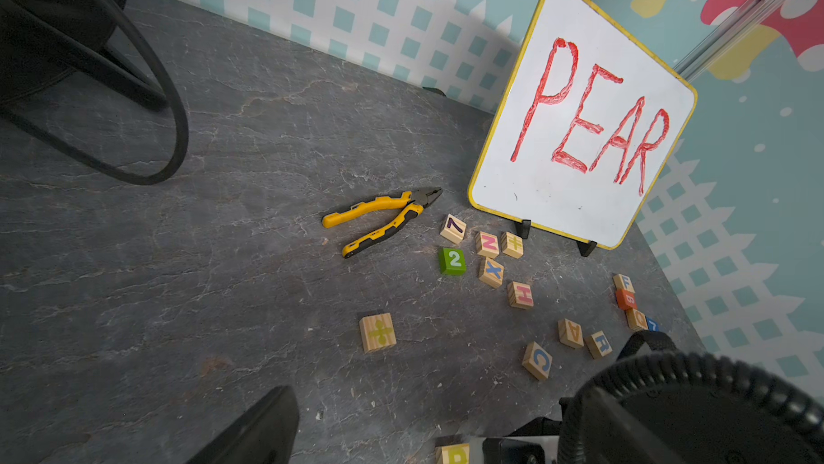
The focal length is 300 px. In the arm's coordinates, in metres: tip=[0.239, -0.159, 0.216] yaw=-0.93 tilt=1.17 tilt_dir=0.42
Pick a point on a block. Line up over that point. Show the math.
Block: at (452, 455)
Going straight down, the gripper lands at: (319, 448)
Offset right in the image ≈ 0.115 m
Offset up in the image ≈ -0.002 m
Image right, in the arm's axes = (cos(yaw), sin(yaw)) = (cos(-0.93), sin(-0.93)) = (0.598, -0.802)
Image up, in the arm's axes = (-sin(yaw), cos(yaw)) = (0.802, 0.598)
Move = offset right * image right + offset up * image up = 0.115 * (0.598, -0.802) + (-0.002) * (0.802, 0.598) = (0.067, -0.093) m
New position = tip + move = (0.239, -0.159) + (0.067, -0.093) = (0.306, -0.252) m
Distance to move = sqrt(0.067^2 + (-0.093)^2) = 0.115 m
Lined up already (within 0.02 m)? 0.115 >= 0.02, so no
